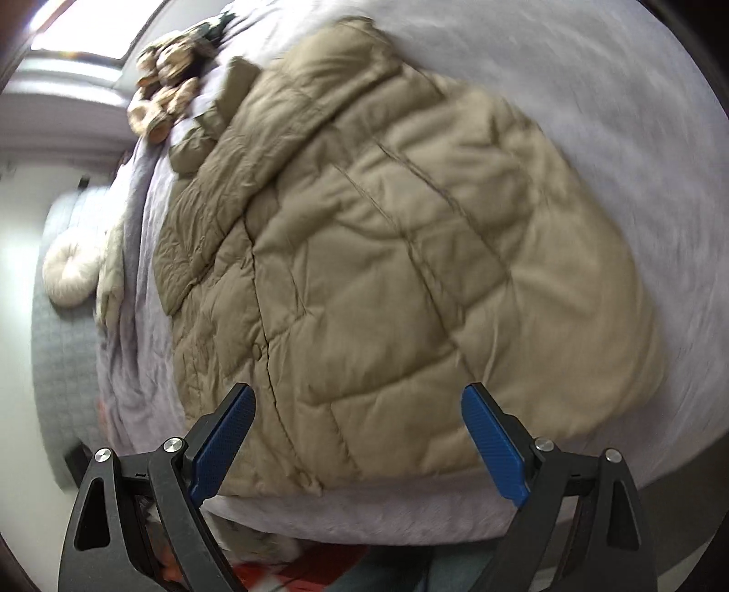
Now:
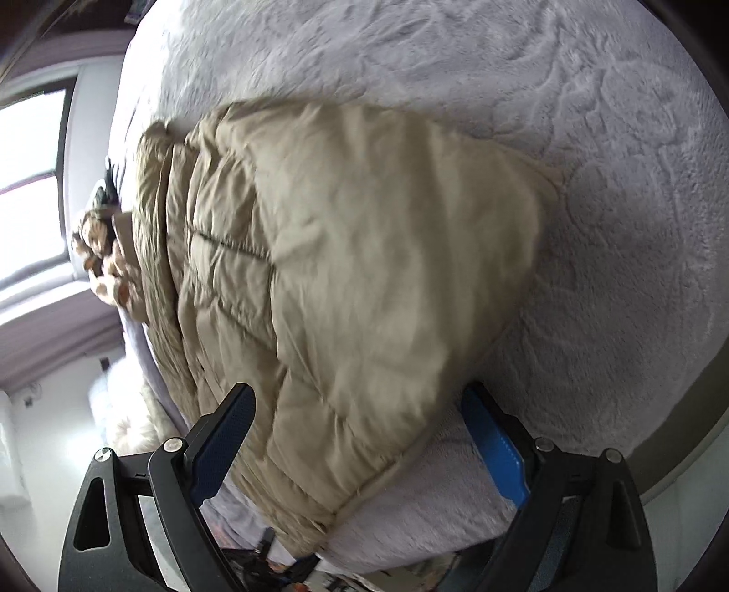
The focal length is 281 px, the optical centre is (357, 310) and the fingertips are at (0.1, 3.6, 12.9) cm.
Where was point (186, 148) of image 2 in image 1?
[430, 83]
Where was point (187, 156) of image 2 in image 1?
[431, 92]
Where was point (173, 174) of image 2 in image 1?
[400, 90]
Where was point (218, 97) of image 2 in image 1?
[481, 76]
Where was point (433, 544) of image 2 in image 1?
[422, 535]
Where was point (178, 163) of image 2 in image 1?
[414, 88]
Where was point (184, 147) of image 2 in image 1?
[427, 81]
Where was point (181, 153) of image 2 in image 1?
[420, 81]
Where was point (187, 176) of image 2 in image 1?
[413, 107]
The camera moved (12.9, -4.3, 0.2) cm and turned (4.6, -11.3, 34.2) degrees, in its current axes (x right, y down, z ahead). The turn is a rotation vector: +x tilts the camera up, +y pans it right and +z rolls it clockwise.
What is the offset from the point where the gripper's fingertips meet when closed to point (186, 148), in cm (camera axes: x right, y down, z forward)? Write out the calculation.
In image 1: (430, 83)
Lens distortion: too large to triangulate
Estimated depth ≈ 17.1 cm
Right of the camera ≈ -14.1 cm
Down from the camera ≈ -13.4 cm
Offset = (right, down, depth) - fingertips = (-14.1, -13.4, 17.1) - (0.1, 3.6, 12.9) = (-14.2, -17.0, 4.2) cm
Between the fingers? no
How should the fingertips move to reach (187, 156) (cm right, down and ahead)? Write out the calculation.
In image 1: (431, 92)
Lens distortion: too large to triangulate
Estimated depth ≈ 17.2 cm
Right of the camera ≈ -13.7 cm
Down from the camera ≈ -12.5 cm
Offset = (right, down, depth) - fingertips = (-13.7, -12.5, 17.2) - (0.1, 3.6, 12.9) = (-13.8, -16.1, 4.3) cm
Between the fingers? no
